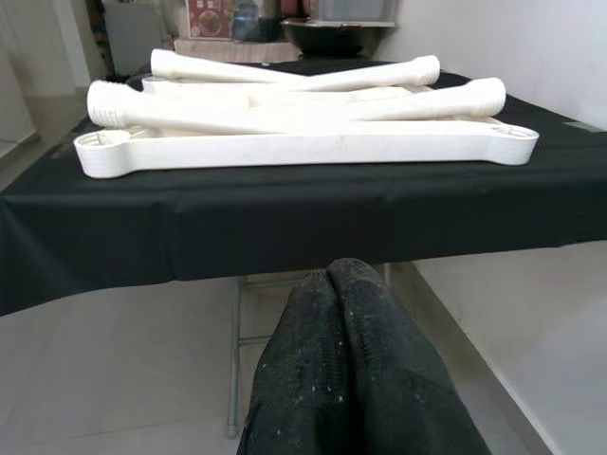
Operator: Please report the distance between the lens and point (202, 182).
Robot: approx. 40.9 cm
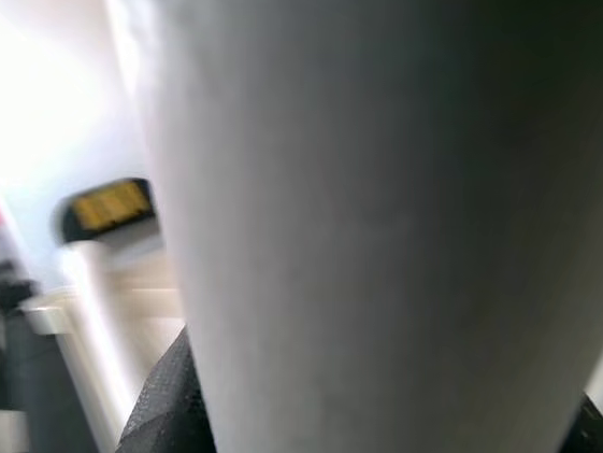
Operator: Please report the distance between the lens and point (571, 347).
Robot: approx. 5.5 cm
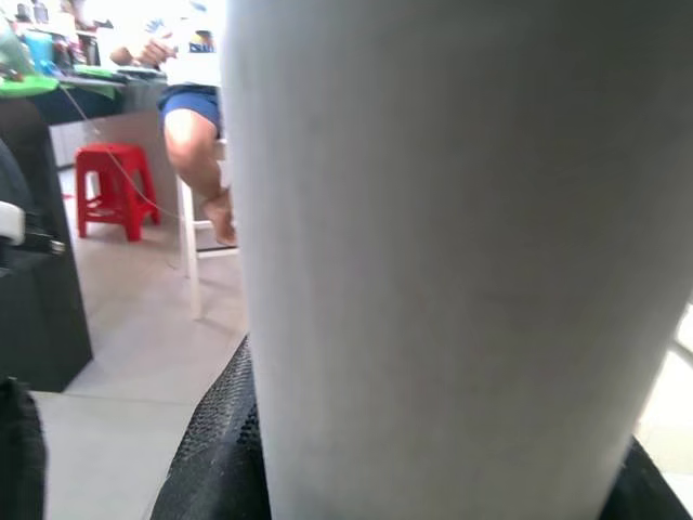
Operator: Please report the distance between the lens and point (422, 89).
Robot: approx. 4.2 cm
